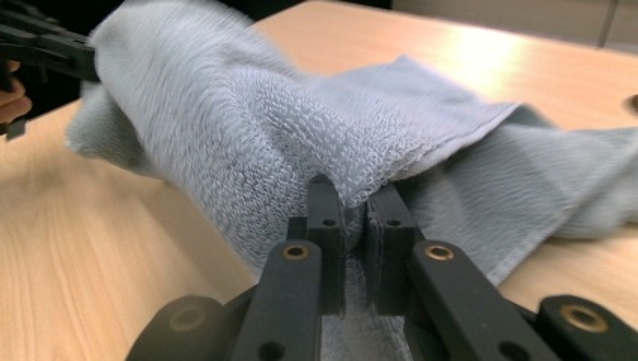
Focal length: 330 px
> How far is the cloth at 249,127 from me, looking through this camera?
12.4 centimeters
> Now determine: the surface at 384,245 or the surface at 572,289, which is farther from the camera?
The surface at 572,289
> Find the distance between the surface at 503,253 and the camera.
17.7 centimeters
> The surface at 404,215 is how far from the camera?
8.1 centimeters
> Depth estimate for the surface at 300,193, please.
11.0 centimeters
> The cloth at 249,127 to the surface at 300,193, how far?
3.4 centimeters
